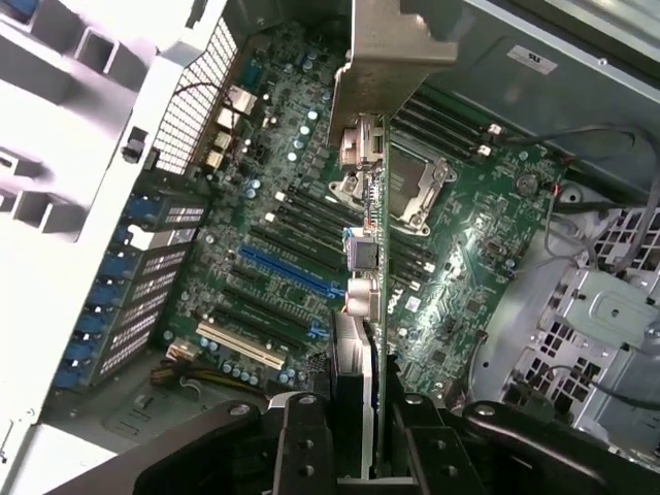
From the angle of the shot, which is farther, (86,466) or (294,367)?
(294,367)

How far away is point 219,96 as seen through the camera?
12.86 inches

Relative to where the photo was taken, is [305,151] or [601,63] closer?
[601,63]

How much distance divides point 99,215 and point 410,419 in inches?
8.01

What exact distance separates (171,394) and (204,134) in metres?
0.214

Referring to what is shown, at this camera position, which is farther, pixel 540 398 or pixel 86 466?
pixel 540 398

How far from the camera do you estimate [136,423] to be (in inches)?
10.88

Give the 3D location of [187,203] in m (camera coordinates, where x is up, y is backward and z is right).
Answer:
(0.037, -0.309, -0.108)

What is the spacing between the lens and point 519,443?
0.091m

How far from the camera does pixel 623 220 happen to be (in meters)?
0.371

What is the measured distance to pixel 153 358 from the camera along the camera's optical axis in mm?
364

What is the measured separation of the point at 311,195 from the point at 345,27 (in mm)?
143

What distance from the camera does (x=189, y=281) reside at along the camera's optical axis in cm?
37.9

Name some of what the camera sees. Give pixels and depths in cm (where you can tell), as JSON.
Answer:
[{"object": "gpu", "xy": [376, 257]}, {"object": "green motherboard", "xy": [464, 268], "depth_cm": 38.3}]

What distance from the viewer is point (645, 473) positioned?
0.251ft

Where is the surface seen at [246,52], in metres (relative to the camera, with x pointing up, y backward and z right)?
(0.169, -0.340, -0.069)

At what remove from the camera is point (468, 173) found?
1.230 ft

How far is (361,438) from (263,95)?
32.2cm
